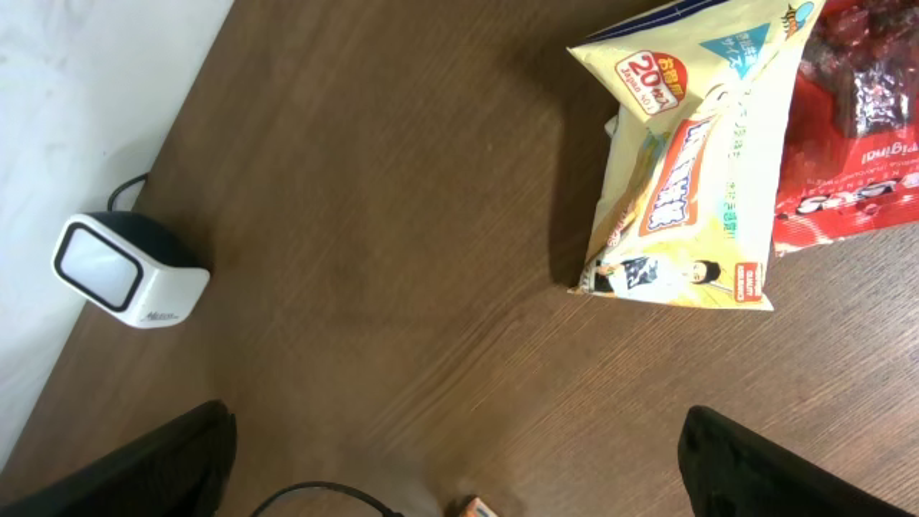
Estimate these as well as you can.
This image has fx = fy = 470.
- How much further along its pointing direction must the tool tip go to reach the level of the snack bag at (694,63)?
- Approximately 19.0 centimetres.
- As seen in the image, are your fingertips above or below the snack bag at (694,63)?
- Below.
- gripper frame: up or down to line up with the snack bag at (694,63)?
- Up.
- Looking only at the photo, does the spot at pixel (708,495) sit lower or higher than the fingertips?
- Lower.
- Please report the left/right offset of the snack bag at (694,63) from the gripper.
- Right 12.3 centimetres.
